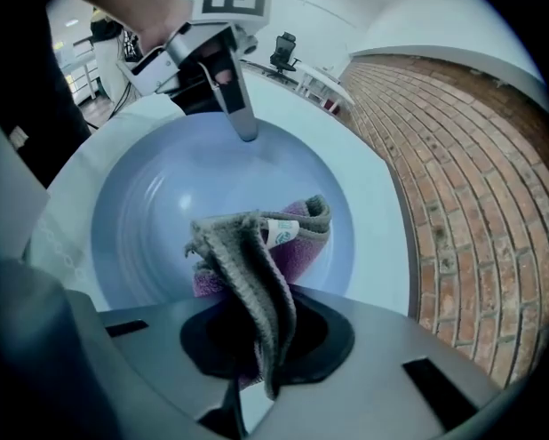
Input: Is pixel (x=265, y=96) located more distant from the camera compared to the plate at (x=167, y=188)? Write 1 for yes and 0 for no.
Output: 1
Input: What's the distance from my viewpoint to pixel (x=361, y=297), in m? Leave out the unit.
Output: 0.157
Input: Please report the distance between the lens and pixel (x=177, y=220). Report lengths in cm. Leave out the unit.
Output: 11.0
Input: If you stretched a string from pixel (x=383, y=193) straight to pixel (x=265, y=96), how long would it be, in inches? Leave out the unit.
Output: 15.2
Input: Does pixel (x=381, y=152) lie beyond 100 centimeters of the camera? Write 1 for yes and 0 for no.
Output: 0
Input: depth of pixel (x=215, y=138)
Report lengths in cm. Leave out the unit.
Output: 13.8
